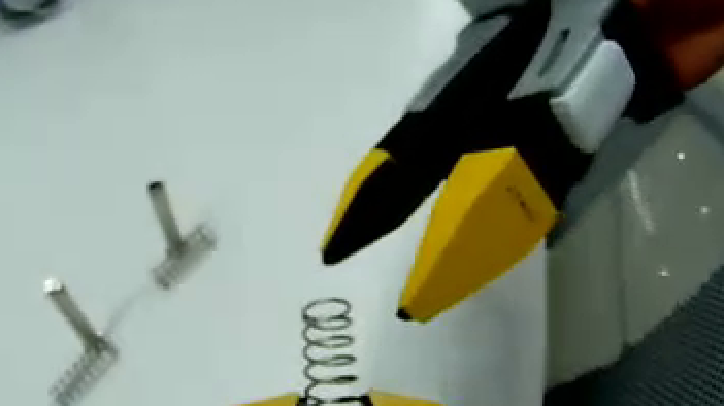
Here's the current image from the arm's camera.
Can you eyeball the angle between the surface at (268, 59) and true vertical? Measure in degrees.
90 degrees.
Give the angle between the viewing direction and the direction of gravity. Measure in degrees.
48 degrees.
